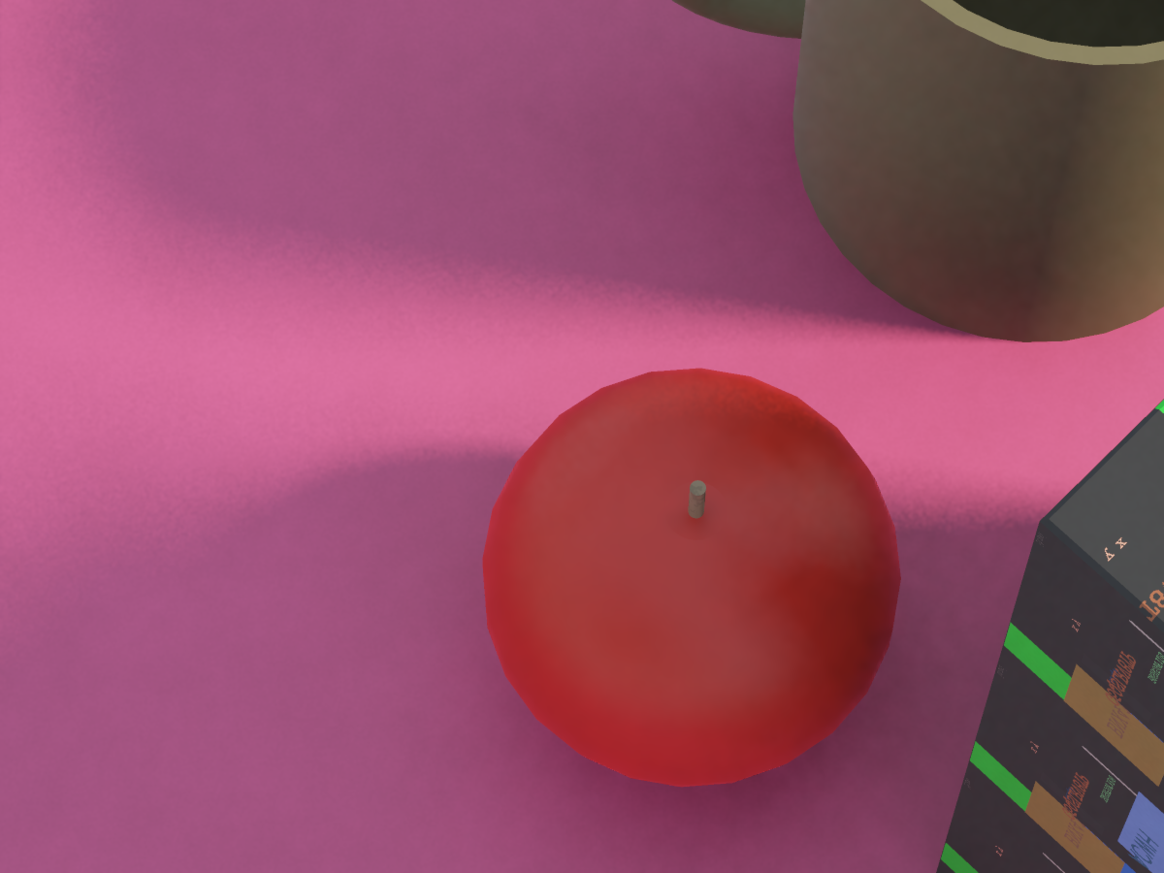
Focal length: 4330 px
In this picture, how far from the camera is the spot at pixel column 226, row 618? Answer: It's roughly 736 mm from the lens.
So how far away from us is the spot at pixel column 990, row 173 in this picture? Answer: The camera is 695 mm from the spot at pixel column 990, row 173.
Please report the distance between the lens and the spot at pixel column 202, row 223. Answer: Close to 762 mm.
